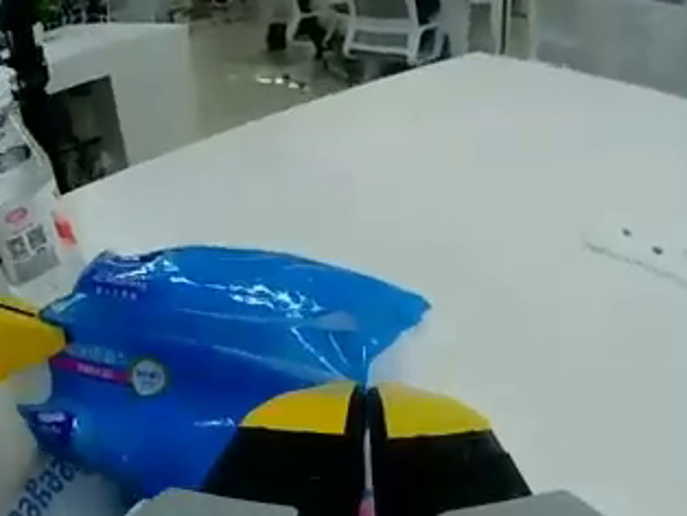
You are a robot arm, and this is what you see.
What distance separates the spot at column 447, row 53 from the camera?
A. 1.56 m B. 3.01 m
B
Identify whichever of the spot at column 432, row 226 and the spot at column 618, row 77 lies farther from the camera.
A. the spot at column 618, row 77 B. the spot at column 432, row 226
A
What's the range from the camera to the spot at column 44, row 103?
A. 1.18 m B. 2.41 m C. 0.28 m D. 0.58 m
D
